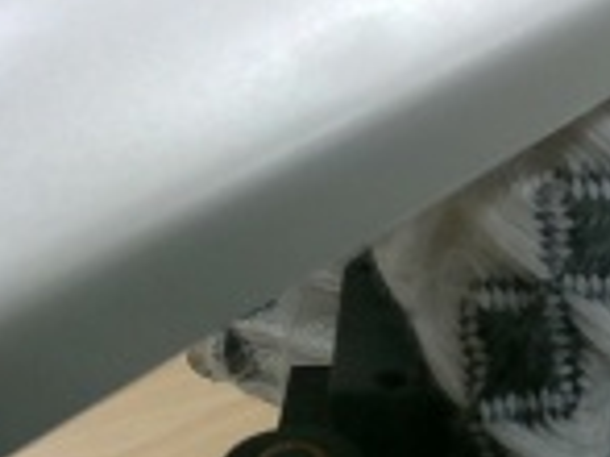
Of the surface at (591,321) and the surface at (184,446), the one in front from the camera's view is the surface at (591,321).
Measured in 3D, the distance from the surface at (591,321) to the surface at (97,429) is 17.5 in.
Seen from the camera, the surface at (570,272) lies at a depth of 2.8 in.
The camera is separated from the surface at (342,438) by 2.9 in.
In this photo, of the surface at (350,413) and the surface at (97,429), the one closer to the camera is the surface at (350,413).
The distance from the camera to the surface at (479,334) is 2.9 in.
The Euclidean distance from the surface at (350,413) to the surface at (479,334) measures 0.5 in.
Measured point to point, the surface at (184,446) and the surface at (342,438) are 16.3 in apart.
